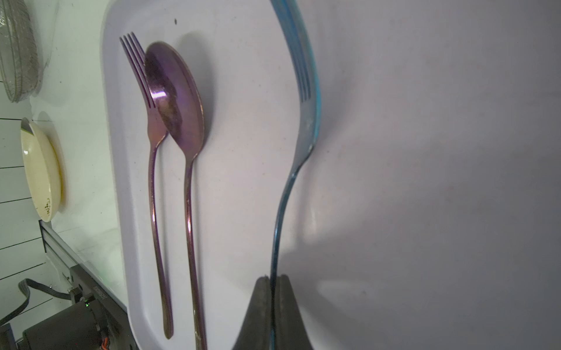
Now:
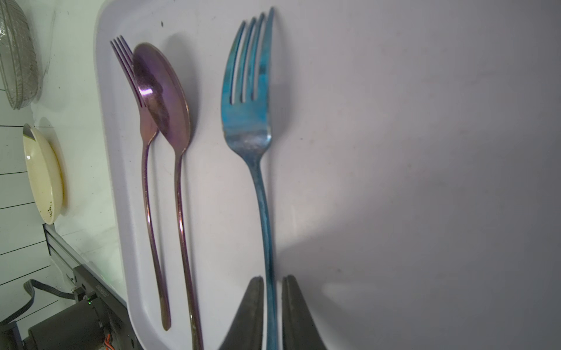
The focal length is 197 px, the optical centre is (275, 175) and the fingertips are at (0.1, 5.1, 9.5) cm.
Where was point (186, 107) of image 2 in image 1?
[201, 111]
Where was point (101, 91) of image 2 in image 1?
[106, 89]
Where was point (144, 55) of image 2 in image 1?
[158, 54]
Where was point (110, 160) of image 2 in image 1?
[113, 160]
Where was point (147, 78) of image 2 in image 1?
[159, 78]
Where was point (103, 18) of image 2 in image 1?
[112, 12]
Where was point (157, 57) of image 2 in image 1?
[173, 57]
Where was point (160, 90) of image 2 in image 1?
[172, 92]
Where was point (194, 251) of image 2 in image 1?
[202, 261]
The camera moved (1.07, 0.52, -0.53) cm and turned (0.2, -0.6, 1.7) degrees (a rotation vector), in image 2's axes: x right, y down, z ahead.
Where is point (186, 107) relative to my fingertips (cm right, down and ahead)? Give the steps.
Match in image 1: (201, 111)
Lens distortion: small
Without the rotation = (201, 111) rotated by (-0.2, 0.6, -1.7) degrees = (202, 114)
Disparity in x = 202 - 186 = 16 px
Pixels from centre = 202 - 275 = -73 px
Depth = (focal length * move right - pixels from centre * move ahead) / disparity = (197 * 1.07 - (-73) * (-0.53)) / 16 = (210.79 - 38.69) / 16 = 172.1 / 16 = 10.8 cm
Right of the camera ~ -4.9 cm
Down from the camera ~ -3.5 cm
Offset = (right, down, depth) - fingertips = (-4.9, -3.5, 10.8) - (0.1, 5.1, 9.5) = (-5.0, -8.6, 1.3) cm
Would closing now pinch that exact spot? no
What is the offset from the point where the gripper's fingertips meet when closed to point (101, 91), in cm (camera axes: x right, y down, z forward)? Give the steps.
Match in image 1: (106, 89)
Lens distortion: small
Without the rotation = (106, 89) rotated by (-0.2, 0.6, -1.7) degrees = (107, 96)
Disparity in x = 107 - 101 = 6 px, too small to triangulate
Depth ~ 16.5 cm
Right of the camera ~ -14.6 cm
Down from the camera ~ -6.6 cm
Offset = (right, down, depth) - fingertips = (-14.6, -6.6, 16.5) - (0.1, 5.1, 9.5) = (-14.7, -11.7, 7.0) cm
Would closing now pinch that exact spot? no
